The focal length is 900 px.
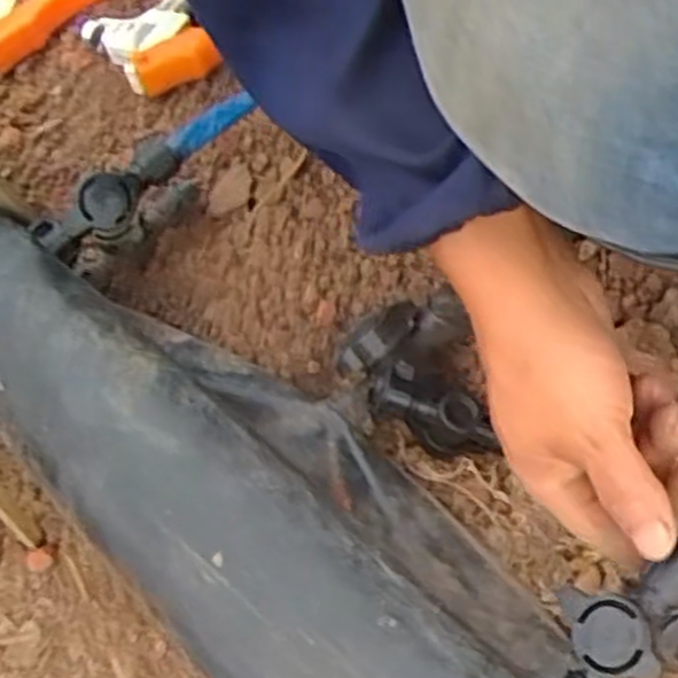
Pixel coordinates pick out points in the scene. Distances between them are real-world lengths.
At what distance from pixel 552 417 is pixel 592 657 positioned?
9.4 cm

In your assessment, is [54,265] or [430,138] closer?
[430,138]

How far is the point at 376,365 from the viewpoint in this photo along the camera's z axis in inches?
19.31

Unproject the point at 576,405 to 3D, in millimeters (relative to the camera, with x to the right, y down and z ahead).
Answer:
(91, 25, 337)

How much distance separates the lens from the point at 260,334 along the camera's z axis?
0.548 metres

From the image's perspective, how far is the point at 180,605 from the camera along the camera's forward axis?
407 mm

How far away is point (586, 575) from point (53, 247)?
334 mm

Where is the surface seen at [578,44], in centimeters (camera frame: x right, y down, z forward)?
(4.9, -6.1, 17.8)

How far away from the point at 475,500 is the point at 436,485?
0.028 m

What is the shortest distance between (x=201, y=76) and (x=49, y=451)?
0.308 meters

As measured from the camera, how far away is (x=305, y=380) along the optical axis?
53.9 cm

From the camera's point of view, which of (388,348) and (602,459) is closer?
(602,459)

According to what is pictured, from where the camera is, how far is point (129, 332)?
462 mm

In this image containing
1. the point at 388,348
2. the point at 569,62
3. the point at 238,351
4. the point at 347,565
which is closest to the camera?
the point at 569,62

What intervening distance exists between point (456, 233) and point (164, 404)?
0.168m

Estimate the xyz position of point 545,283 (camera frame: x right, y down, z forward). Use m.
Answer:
(0.081, -0.022, 0.344)

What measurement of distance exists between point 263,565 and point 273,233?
9.36 inches

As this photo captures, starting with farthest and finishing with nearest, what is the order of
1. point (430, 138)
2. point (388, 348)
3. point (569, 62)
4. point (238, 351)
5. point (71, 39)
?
point (71, 39)
point (238, 351)
point (388, 348)
point (430, 138)
point (569, 62)

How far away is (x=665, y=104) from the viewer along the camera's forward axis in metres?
0.182

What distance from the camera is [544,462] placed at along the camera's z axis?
35.7cm

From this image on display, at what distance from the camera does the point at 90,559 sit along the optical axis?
20.22 inches

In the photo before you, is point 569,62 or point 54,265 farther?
point 54,265

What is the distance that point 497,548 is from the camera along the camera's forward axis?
1.522 feet
